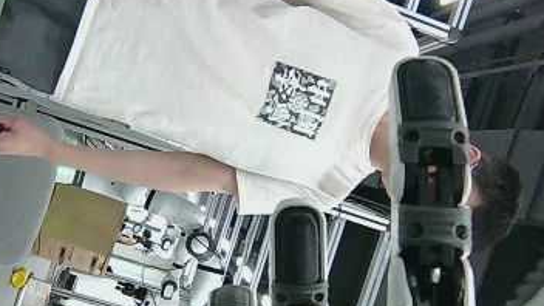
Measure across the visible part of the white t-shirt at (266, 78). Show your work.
Real size ≈ 53.9 cm
Opposite edges: (86, 12), (379, 120)
Apparent size = √((379 - 86)² + (120 - 12)²) = 312 px
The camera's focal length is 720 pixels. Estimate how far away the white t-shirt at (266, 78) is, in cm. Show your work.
Distance = focal length × real size / apparent size = 720 × 53.9 / 312 = 124.4 cm
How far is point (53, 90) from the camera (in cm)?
122.0
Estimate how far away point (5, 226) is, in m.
1.835
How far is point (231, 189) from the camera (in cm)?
133.7
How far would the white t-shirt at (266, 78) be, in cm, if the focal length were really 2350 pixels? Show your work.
Distance = focal length × real size / apparent size = 2350 × 53.9 / 312 = 406.0 cm
